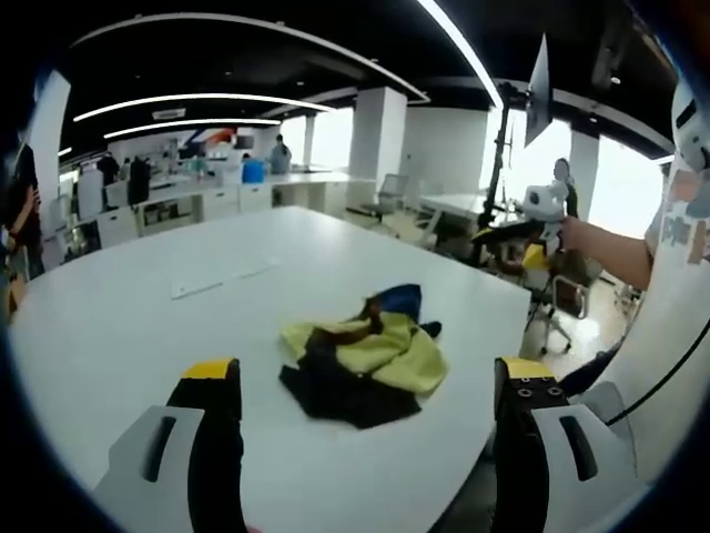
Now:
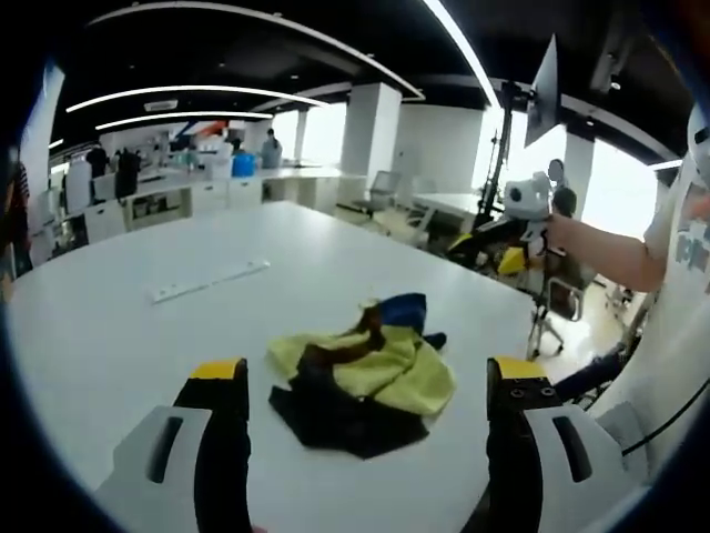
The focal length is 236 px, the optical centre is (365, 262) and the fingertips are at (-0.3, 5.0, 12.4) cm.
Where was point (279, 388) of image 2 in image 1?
[288, 367]
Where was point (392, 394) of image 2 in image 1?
[388, 373]
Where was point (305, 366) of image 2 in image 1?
[312, 346]
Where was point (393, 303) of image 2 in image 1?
[391, 293]
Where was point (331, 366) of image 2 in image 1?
[334, 347]
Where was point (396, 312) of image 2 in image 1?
[394, 301]
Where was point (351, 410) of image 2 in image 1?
[351, 386]
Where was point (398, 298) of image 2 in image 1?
[396, 288]
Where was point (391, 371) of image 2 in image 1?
[387, 352]
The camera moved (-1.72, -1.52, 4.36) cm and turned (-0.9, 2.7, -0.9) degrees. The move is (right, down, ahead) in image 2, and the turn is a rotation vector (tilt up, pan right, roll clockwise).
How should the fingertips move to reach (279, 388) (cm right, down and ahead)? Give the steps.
Match in image 1: (288, 367)
Lens distortion: too large to triangulate
Depth: about 24.3 cm
Right of the camera: about -10.4 cm
Down from the camera: about 15.1 cm
From the fingertips = (right, down, depth) - fingertips = (-10.4, 15.1, 24.3) - (-0.3, 5.0, 12.4) = (-10.1, 10.1, 11.9) cm
Between the fingers? no
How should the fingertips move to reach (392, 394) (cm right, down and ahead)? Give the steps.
Match in image 1: (388, 373)
Lens distortion: too large to triangulate
Depth: about 25.9 cm
Right of the camera: about 3.4 cm
Down from the camera: about 16.3 cm
From the fingertips = (right, down, depth) - fingertips = (3.4, 16.3, 25.9) - (-0.3, 5.0, 12.4) = (3.7, 11.3, 13.5) cm
Between the fingers? no
